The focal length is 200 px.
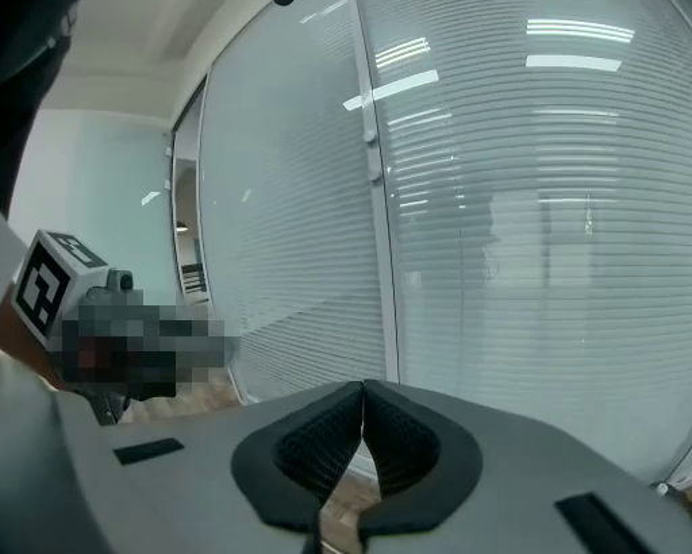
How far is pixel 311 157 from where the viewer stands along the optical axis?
54.9 centimetres

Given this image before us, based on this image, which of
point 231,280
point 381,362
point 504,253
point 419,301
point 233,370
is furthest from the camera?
point 233,370

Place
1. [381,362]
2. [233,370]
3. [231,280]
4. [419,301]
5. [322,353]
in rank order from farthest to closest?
[233,370], [231,280], [322,353], [381,362], [419,301]

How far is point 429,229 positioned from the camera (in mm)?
410

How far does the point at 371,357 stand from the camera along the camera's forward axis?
1.844 ft

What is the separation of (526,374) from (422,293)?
31.2cm

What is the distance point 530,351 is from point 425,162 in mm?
473

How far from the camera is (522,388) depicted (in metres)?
0.336

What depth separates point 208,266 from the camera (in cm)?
104.9

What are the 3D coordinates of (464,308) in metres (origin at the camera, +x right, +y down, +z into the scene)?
(0.254, 0.069, 0.394)

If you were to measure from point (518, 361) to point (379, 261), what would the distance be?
398 mm

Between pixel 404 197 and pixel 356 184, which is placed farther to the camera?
pixel 356 184

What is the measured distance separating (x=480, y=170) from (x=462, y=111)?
0.141m

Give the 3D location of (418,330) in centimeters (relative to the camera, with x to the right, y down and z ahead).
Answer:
(17.4, 13.0, 46.5)

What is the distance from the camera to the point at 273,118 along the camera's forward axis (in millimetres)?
611

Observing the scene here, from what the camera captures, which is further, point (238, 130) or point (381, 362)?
point (238, 130)

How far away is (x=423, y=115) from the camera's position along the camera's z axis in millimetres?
365

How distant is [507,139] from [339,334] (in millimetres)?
645

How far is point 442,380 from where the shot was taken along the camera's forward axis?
44.9 cm

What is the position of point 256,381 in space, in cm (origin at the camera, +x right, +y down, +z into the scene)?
(-49.1, 55.7, 99.1)

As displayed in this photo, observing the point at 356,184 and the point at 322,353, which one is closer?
the point at 356,184

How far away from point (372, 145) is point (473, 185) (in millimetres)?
254

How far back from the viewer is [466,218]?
0.362 m
